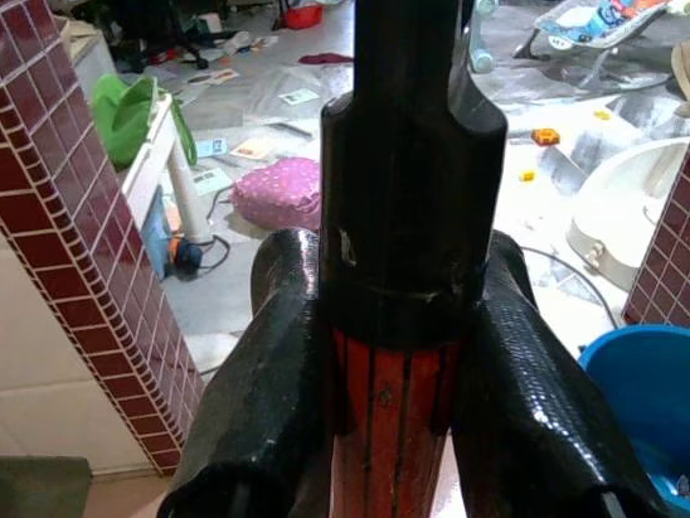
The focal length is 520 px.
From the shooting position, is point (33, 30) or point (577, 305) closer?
point (33, 30)

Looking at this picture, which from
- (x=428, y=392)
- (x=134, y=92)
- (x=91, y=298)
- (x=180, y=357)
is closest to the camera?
(x=428, y=392)

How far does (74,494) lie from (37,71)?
25.63 inches

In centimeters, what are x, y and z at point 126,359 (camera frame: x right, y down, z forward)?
(-28.0, 12.9, 66.4)

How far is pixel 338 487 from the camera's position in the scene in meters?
0.091

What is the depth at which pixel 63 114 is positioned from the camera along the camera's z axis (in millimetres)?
554

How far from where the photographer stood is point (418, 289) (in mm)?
63

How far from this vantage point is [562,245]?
1182mm

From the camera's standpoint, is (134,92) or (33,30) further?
(134,92)

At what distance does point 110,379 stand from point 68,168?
292mm

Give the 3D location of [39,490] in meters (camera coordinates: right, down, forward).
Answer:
(-0.479, 0.363, 0.817)

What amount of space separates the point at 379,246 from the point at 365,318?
0.036ft

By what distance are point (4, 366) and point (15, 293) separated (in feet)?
0.478

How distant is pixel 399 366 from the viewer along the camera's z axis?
6.9 centimetres

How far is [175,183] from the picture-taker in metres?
1.172

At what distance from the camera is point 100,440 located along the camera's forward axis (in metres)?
0.788

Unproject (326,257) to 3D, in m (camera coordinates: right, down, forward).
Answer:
(-0.002, 0.000, 0.069)

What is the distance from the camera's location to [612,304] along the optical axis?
3.394 feet

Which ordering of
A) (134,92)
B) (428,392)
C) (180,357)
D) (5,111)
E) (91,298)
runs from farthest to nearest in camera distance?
(134,92) > (180,357) > (91,298) > (5,111) > (428,392)

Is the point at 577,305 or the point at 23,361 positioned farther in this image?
the point at 577,305

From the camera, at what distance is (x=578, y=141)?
1505 mm

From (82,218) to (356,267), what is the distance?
0.583 m

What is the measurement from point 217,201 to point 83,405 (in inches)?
31.86
